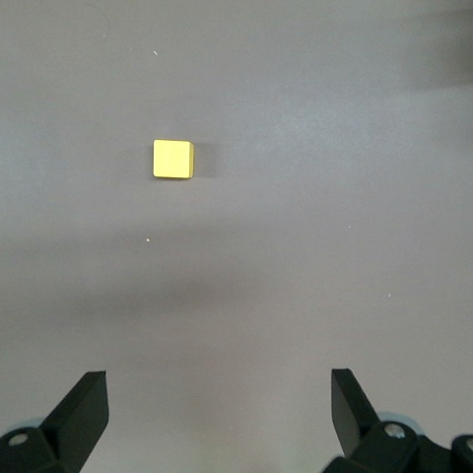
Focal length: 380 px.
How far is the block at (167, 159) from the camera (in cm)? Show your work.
Actual size ≈ 5.6 cm
Endpoints: (153, 159), (194, 159)
Size in pixels = 194 - 153 = 41 px
Distance = focal length × actual size / size in pixels = 380 × 5.6 / 41 = 51.9 cm
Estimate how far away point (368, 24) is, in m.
0.538
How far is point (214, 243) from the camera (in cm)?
59.2
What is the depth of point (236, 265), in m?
0.597
